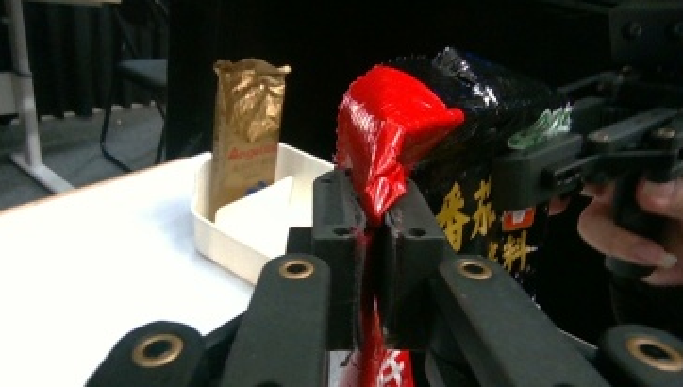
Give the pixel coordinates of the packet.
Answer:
[470, 108]

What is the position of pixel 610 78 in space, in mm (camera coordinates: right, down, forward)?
(143, -61, 223)

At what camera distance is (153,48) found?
2.370 metres

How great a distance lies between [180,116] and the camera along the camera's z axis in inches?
58.05

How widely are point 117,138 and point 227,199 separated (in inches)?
76.30

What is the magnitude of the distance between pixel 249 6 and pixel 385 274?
1.175 metres

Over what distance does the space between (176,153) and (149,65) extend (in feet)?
1.544

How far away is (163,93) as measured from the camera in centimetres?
154.7

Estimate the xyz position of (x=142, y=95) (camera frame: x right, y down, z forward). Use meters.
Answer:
(-1.209, -0.595, 2.423)

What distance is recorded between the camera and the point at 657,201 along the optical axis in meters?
0.200

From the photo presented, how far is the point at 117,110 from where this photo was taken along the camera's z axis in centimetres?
237.2

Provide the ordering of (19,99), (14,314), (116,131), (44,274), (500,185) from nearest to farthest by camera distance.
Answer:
1. (500,185)
2. (14,314)
3. (44,274)
4. (19,99)
5. (116,131)

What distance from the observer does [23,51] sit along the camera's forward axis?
1.403m

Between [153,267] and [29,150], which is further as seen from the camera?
[29,150]

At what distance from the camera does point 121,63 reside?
168.5cm

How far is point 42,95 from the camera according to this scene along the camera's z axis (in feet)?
6.484

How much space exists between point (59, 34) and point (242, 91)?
6.969 ft

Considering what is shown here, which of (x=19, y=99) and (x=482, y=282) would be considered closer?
(x=482, y=282)
